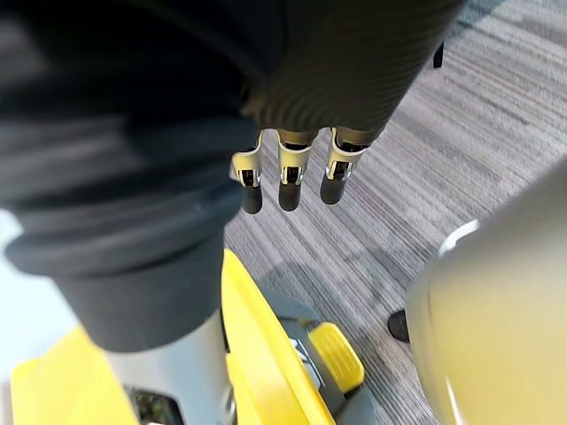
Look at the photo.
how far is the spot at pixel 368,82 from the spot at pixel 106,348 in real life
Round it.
approx. 0.09 m
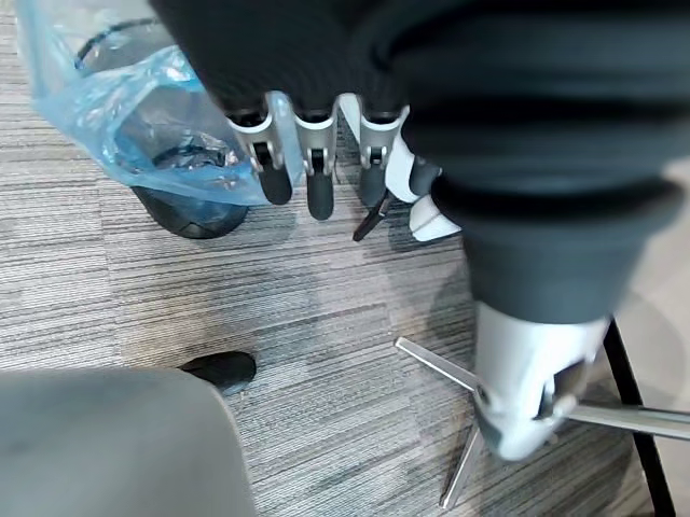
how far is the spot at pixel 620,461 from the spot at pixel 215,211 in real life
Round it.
approx. 1.10 m
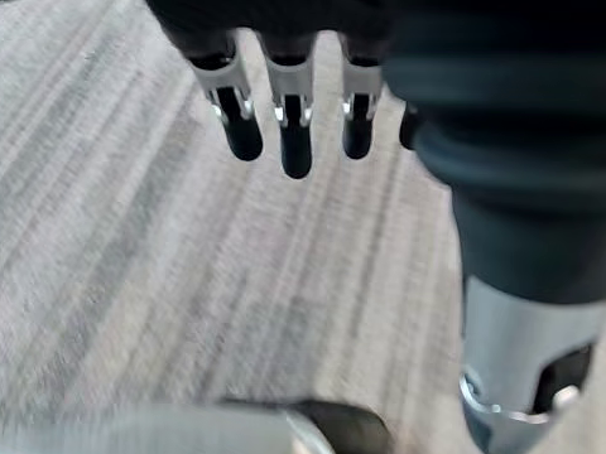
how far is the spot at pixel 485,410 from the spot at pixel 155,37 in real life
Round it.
approx. 0.62 m
